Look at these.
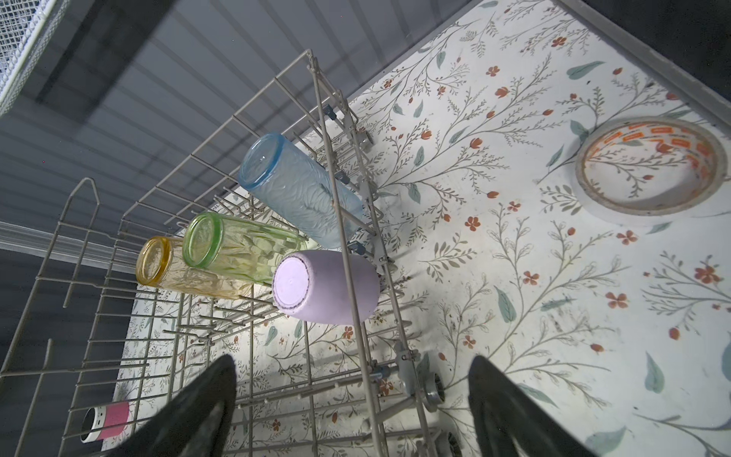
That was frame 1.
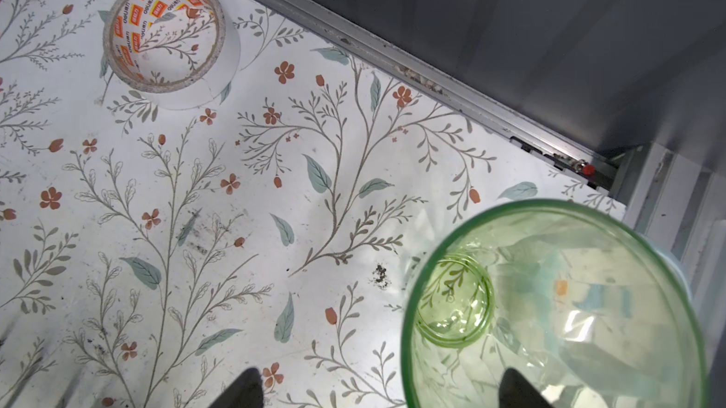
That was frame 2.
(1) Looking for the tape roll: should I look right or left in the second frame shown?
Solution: Left.
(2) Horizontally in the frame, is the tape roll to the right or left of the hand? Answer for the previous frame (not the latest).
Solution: Right.
